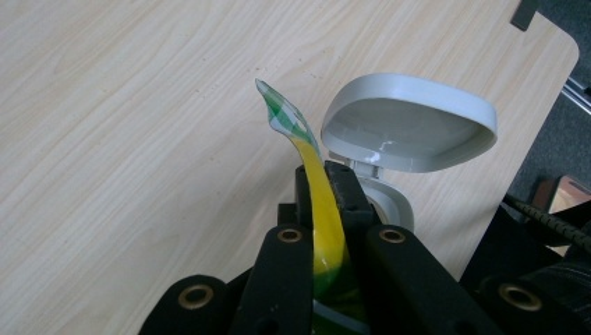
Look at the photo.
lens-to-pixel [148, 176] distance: 26.9 cm.
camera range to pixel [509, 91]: 33.5 cm.
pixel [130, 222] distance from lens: 26.0 cm.
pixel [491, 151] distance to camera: 31.9 cm.
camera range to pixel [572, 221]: 43.6 cm.
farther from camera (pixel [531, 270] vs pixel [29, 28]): Pixel [531, 270].
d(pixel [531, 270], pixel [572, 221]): 12.1 cm.
